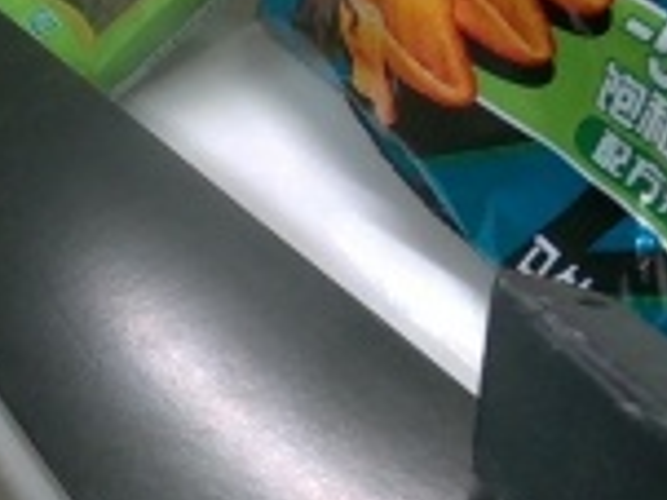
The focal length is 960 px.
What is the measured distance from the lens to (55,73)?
184mm

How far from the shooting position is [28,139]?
0.560ft

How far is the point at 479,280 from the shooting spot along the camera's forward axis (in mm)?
212

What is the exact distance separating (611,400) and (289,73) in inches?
7.77

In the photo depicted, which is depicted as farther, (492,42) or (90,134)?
(492,42)

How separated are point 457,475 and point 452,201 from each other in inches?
3.74

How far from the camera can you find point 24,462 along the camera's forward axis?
0.185 metres

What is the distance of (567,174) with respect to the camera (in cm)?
18.5

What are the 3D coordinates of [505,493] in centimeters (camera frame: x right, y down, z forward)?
(1.8, 2.7, 11.0)

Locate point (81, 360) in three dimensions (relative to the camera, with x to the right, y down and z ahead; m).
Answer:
(-0.037, 0.016, 0.136)

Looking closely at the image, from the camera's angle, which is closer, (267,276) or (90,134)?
(267,276)

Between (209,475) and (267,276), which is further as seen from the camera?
(267,276)

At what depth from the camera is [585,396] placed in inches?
3.37

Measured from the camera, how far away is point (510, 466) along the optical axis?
0.337 feet

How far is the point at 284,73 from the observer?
0.267 metres

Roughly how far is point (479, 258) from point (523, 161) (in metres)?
0.031

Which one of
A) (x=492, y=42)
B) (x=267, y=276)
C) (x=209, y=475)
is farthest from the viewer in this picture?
(x=492, y=42)

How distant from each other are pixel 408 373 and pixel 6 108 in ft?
0.316

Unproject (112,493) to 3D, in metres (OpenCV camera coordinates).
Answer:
(-0.029, 0.032, 0.121)

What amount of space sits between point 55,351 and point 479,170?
0.319ft

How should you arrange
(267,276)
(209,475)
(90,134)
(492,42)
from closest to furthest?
(209,475) < (267,276) < (90,134) < (492,42)

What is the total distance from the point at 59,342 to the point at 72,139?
46 mm

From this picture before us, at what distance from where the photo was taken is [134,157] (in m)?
0.164
